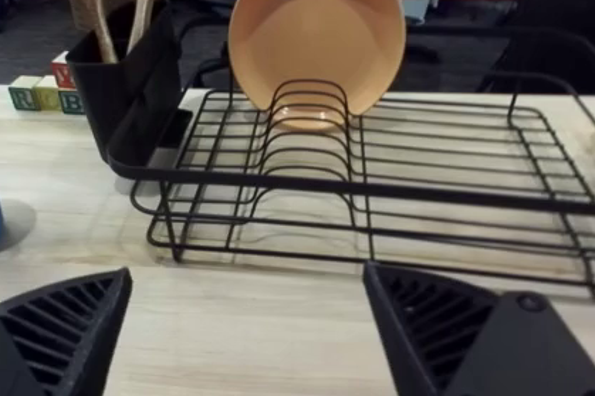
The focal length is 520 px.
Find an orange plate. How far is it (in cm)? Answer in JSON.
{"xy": [317, 27], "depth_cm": 54.0}
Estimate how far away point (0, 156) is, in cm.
53.2
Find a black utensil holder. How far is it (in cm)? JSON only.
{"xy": [122, 85], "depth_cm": 39.9}
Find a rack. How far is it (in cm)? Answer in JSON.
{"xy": [409, 161], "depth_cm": 52.0}
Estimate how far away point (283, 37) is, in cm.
54.6
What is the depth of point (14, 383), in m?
0.119
